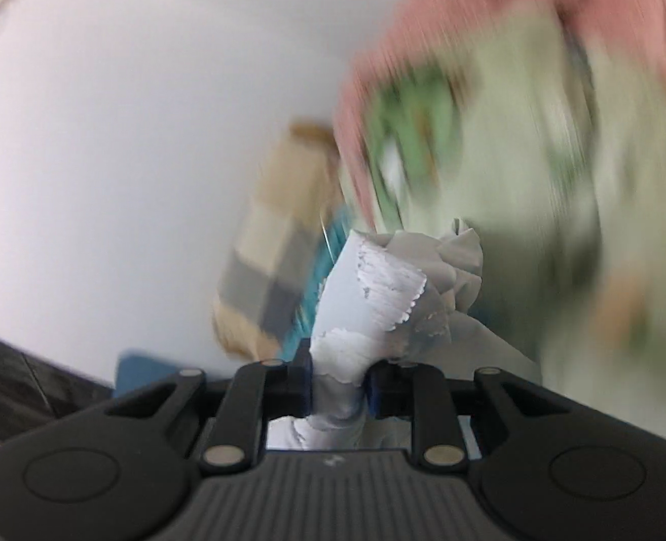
Question: Give the depth of the surface at column 253, row 293 relative to the camera. In meters, please. Roughly is fine. Use a full sentence.
Answer: Seen from the camera, the surface at column 253, row 293 lies at a depth of 1.13m.

Question: For this image, determine the depth of the surface at column 201, row 100. In meters, please. Roughly is fine. Use a full sentence.
Answer: The z-distance from the camera to the surface at column 201, row 100 is 1.13m.

Question: In this picture, how far from the camera is the surface at column 211, row 294 in meters? Roughly is fine. Use a full sentence.
Answer: From where the picture was taken, the surface at column 211, row 294 is about 1.37m away.

